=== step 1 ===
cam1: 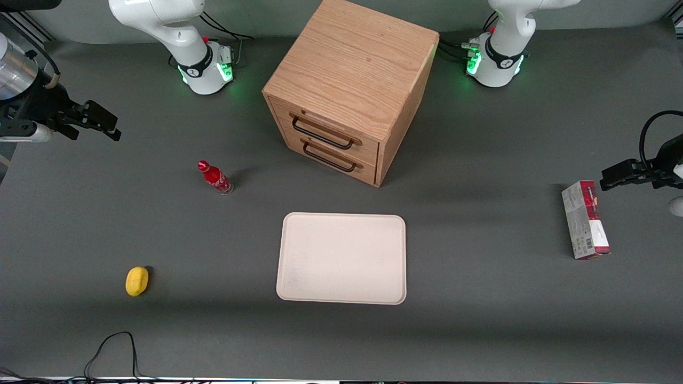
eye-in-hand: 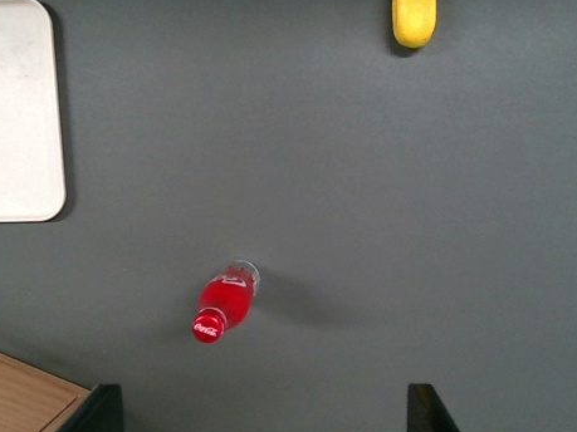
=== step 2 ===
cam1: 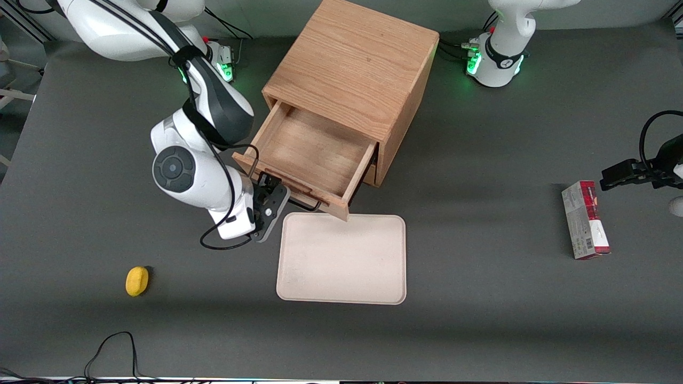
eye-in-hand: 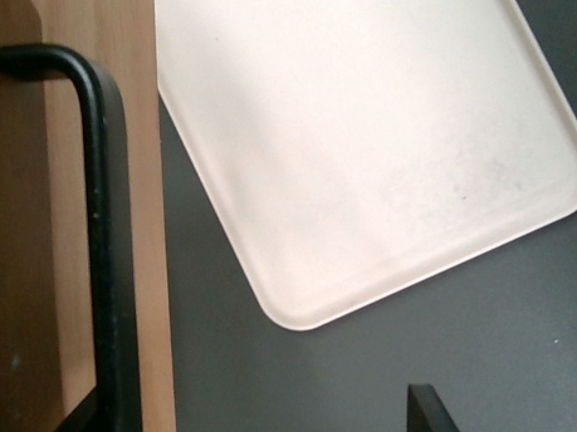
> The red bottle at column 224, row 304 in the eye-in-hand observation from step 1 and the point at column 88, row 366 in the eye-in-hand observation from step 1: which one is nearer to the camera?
The red bottle at column 224, row 304 in the eye-in-hand observation from step 1.
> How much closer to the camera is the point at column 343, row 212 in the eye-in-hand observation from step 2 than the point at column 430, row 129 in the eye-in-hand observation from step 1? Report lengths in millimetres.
206 millimetres.
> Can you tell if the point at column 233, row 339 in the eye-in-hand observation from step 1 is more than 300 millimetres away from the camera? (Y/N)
Y.
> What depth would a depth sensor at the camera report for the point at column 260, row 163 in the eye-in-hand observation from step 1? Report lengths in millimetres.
About 598 millimetres.
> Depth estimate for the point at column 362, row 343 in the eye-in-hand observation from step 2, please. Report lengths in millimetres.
About 383 millimetres.
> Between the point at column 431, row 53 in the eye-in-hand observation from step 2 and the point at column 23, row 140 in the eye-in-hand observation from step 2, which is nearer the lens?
The point at column 23, row 140 in the eye-in-hand observation from step 2.
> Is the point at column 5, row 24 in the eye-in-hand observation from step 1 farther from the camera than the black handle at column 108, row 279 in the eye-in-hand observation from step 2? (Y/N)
Y.
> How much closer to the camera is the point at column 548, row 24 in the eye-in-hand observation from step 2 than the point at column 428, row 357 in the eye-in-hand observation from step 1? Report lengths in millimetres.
262 millimetres.
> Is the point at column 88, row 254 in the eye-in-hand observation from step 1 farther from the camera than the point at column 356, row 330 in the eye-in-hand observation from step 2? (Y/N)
Y.
